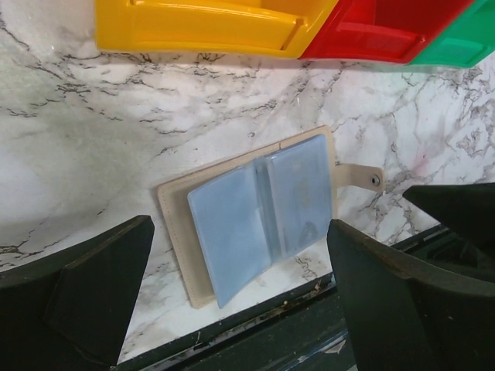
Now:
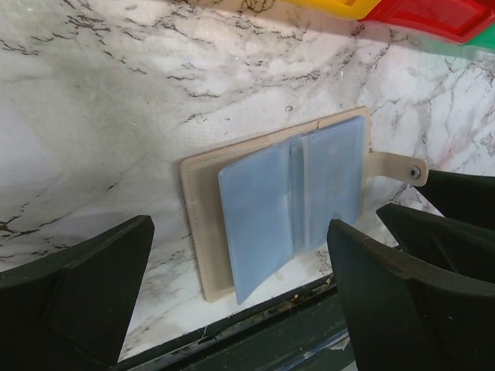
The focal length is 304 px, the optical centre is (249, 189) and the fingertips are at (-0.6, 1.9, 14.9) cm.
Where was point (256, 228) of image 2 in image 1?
[230, 240]
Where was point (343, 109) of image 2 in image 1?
[303, 130]
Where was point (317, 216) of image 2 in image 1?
[290, 226]
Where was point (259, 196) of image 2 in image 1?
[230, 212]
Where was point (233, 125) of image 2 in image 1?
[201, 153]
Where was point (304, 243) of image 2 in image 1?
[280, 251]
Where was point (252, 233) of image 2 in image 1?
[226, 244]
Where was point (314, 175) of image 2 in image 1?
[281, 190]
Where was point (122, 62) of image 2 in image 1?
[102, 113]
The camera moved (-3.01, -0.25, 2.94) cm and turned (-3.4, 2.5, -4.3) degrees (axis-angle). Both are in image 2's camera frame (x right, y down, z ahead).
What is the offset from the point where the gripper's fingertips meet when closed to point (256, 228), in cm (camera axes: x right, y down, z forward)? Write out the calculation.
Same point in image 1: (230, 240)
Lens distortion: small
Corrected for the turn = (230, 240) rotated by (3.4, -2.5, 4.3) degrees = (214, 220)
Disparity in x = 214 - 256 = -42 px
Pixels from centre = 214 - 249 = -35 px
Depth = (focal length * move right - pixels from centre * move ahead) / disparity = (304 * (-3.01) - (-35) * 2.94) / (-42) = (-915.04 - (-102.9)) / (-42) = -812.14 / (-42) = 19.3 cm
Right of the camera = (x - centre x) * depth / focal length = (256 - 249) * 19.3 / 304 = 0.4 cm
Down from the camera = (y - centre y) * depth / focal length = (228 - 189) * 19.3 / 304 = 2.5 cm
From the fingertips = (right, down, depth) - fingertips = (0.4, 2.5, 19.3) - (-0.6, 1.9, 14.9) = (1.0, 0.6, 4.4) cm
Would the fingertips close on that exact spot? no
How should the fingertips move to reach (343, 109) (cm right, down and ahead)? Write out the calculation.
Same point in image 1: (303, 130)
Lens distortion: small
Corrected for the turn = (303, 130) rotated by (3.4, -2.5, 4.3) degrees = (295, 115)
Disparity in x = 295 - 343 = -48 px
Pixels from centre = 295 - 249 = 46 px
Depth = (focal length * move right - pixels from centre * move ahead) / disparity = (304 * (-3.01) - 46 * 2.94) / (-48) = (-915.04 - 135.24) / (-48) = -1050.28 / (-48) = 21.9 cm
Right of the camera = (x - centre x) * depth / focal length = (343 - 249) * 21.9 / 304 = 6.8 cm
Down from the camera = (y - centre y) * depth / focal length = (109 - 189) * 21.9 / 304 = -5.8 cm
From the fingertips = (right, down, depth) - fingertips = (6.8, -5.8, 21.9) - (-0.6, 1.9, 14.9) = (7.4, -7.7, 7.0) cm
Would the fingertips close on that exact spot? no
